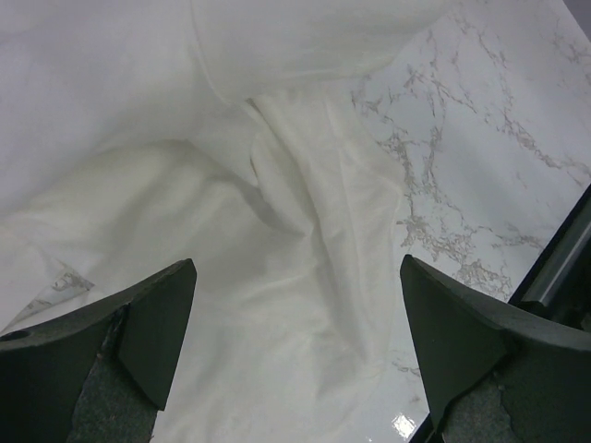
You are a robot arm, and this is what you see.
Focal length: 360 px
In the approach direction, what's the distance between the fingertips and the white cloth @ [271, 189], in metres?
Roughly 0.111 m.
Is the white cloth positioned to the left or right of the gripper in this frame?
Left.
